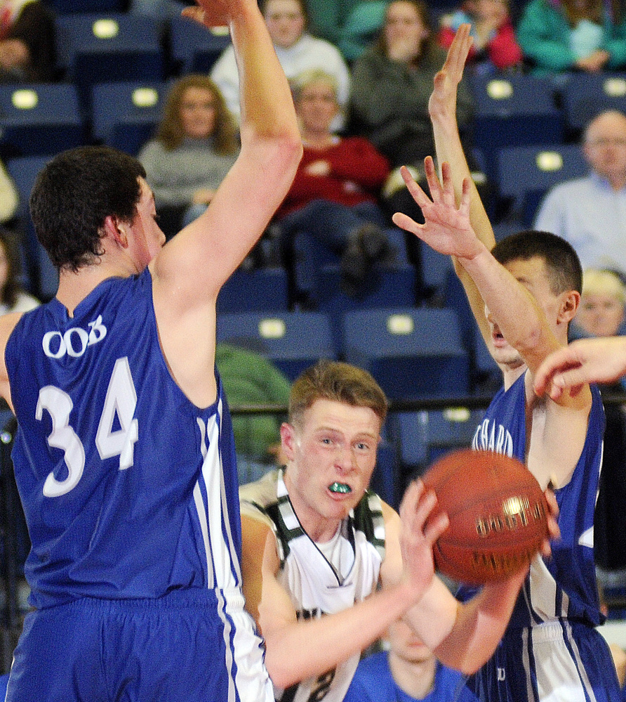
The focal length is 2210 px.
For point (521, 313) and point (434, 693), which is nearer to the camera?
point (521, 313)

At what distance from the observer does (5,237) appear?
1164cm

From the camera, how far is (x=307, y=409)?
664 centimetres

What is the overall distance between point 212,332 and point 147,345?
5.9 inches

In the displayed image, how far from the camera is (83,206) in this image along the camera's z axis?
16.7ft

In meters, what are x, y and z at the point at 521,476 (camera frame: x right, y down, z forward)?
(0.52, 0.31, 5.46)

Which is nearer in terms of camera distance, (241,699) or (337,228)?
(241,699)

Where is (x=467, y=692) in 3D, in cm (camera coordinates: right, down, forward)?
(47, 104, 674)

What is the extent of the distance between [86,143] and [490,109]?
3344 mm

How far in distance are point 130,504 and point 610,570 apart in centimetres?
572

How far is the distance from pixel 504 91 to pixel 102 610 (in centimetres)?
1304

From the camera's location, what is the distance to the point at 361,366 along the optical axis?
41.0 feet

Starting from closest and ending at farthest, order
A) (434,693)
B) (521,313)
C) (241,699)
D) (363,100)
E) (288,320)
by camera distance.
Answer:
(241,699) < (521,313) < (434,693) < (288,320) < (363,100)

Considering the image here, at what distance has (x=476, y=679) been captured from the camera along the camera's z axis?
21.7 ft

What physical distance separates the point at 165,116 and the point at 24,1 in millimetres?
3421

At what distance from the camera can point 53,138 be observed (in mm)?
15445

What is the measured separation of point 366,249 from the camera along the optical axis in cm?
1377

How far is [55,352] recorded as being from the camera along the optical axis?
5.07 meters

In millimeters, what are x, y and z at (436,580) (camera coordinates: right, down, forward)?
(345, 642, 6180)

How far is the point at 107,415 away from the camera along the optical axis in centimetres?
491

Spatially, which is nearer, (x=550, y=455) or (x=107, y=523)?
(x=107, y=523)

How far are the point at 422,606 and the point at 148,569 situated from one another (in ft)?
4.83

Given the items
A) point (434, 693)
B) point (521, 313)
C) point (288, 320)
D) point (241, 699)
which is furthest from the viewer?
point (288, 320)
